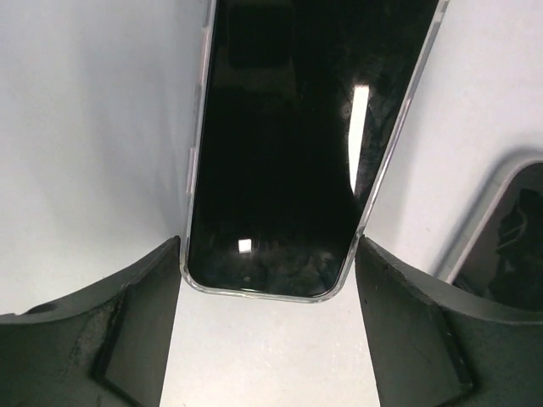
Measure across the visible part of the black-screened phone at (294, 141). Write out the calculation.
Physical size ≈ 6.9 cm
Opposite edges: (202, 130), (384, 153)
Size in pixels = √((384 - 202)² + (153 - 130)²) = 183 px
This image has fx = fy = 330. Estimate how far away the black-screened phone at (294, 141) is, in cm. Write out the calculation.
Depth = focal length × physical size / size in pixels = 330 × 6.9 / 183 = 12.4 cm
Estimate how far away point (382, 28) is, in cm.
10.7
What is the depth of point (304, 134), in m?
0.120
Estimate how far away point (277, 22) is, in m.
0.105
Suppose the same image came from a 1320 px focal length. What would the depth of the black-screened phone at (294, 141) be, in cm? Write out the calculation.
Depth = focal length × physical size / size in pixels = 1320 × 6.9 / 183 = 49.8 cm
